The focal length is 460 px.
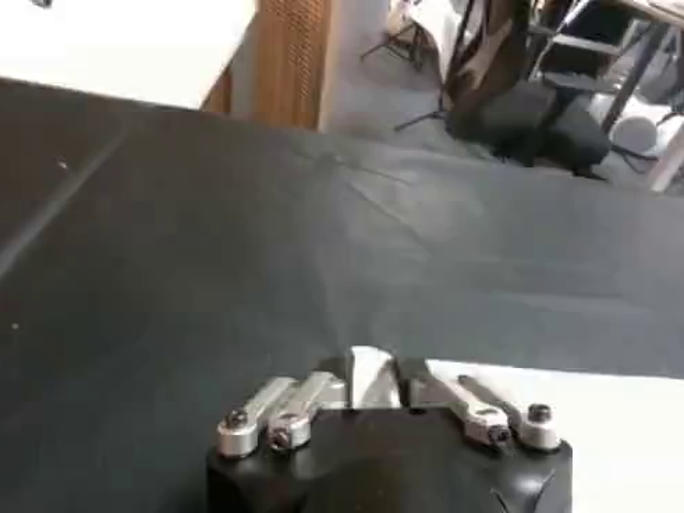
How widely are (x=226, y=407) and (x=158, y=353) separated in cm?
4.2

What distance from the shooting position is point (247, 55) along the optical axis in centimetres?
96.4

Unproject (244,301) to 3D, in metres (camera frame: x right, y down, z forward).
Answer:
(-0.050, 0.023, 0.240)

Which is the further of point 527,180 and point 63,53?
point 63,53

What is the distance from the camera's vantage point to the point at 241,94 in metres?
1.01

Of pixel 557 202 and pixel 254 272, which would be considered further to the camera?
pixel 557 202

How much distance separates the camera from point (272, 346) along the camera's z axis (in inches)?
8.78

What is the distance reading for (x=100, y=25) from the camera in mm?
486

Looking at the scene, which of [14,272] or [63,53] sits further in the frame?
[63,53]

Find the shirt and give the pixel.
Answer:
[635,434]

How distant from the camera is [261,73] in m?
0.95

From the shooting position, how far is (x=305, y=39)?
2.755ft

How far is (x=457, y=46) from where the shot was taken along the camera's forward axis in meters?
1.62

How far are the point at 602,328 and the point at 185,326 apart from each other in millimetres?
230

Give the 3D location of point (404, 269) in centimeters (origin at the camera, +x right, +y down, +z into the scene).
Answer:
(3.8, 0.8, 27.4)

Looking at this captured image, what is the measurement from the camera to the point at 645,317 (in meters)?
0.27

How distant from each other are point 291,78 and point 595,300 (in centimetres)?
77.8

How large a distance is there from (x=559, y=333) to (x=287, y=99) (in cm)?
81.0
